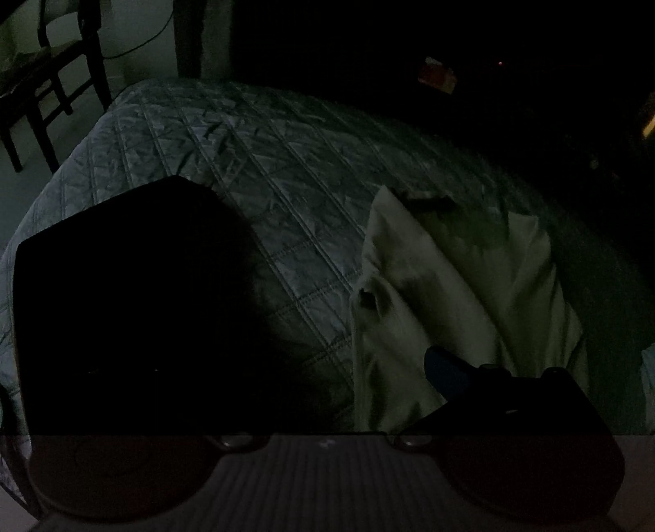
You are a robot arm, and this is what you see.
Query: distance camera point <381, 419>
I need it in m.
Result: Close to 0.24 metres.
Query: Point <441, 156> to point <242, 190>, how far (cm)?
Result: Straight line: 30 centimetres.
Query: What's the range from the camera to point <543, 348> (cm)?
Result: That's 29 centimetres.
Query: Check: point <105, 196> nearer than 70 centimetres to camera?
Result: yep
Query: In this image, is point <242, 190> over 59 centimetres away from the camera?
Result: nope
